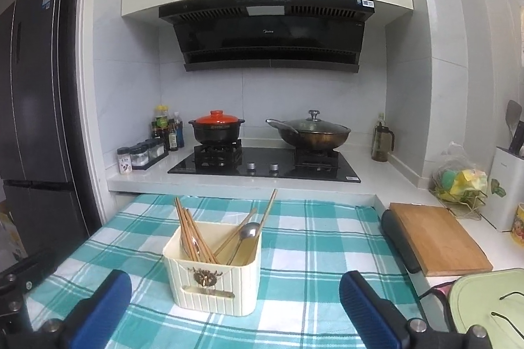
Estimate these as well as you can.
Could a parallel gripper set to 5 in close around the orange-lidded pot at pixel (217, 126)? True or false? False
Tell me which of the wooden cutting board at pixel (441, 241) and the fridge at pixel (29, 142) sits nearer to the lens. Should be the wooden cutting board.
Give the depth of the orange-lidded pot at pixel (217, 126) relative to the camera. Looks like 39.9 in.
Camera distance of the stove at pixel (264, 163)? The depth is 41.4 in.
